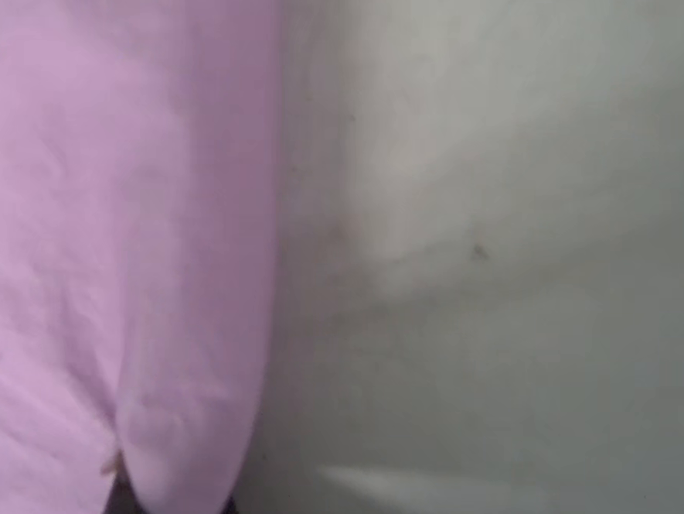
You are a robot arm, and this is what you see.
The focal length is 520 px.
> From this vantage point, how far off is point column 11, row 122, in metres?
0.057
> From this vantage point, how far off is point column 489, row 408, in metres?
0.075
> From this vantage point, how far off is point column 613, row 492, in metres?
0.072
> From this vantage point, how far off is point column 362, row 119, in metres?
0.063
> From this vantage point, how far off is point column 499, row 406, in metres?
0.074
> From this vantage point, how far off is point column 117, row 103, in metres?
0.054
